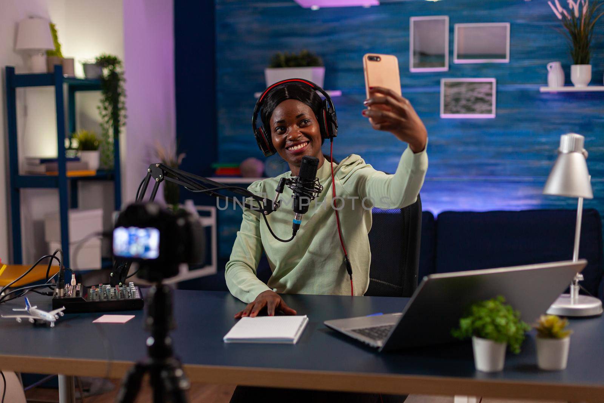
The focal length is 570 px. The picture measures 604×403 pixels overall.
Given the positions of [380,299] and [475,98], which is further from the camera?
[475,98]

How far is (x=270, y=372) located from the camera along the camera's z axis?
97 centimetres

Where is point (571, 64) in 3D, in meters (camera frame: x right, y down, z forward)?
(1.70, -0.86, 3.62)

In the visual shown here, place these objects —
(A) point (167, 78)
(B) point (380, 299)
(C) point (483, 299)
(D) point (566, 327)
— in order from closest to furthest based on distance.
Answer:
(C) point (483, 299) < (D) point (566, 327) < (B) point (380, 299) < (A) point (167, 78)

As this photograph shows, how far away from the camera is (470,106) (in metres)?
3.76

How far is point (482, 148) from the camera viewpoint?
12.4 ft

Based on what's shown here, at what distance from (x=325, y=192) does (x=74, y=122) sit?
2539mm

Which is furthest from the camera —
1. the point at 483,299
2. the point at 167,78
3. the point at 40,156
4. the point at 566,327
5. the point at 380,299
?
the point at 167,78

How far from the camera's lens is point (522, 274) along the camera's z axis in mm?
1006

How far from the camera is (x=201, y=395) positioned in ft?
9.10

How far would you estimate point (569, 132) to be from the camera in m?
3.66

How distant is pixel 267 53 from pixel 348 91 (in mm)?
650

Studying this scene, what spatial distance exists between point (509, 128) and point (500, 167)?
0.85 feet

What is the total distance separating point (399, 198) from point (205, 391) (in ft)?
6.22

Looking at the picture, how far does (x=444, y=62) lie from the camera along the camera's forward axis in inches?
148

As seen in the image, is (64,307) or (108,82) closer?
(64,307)

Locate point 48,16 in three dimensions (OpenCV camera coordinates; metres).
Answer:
(-1.54, -1.13, 3.49)

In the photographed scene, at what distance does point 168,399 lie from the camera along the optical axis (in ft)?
2.48

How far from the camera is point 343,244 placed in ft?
5.40

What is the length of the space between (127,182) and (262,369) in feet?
10.2

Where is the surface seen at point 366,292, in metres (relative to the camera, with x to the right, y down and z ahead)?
(0.21, 0.30, 1.88)

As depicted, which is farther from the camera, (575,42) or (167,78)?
(167,78)

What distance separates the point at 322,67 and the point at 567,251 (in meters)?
1.91
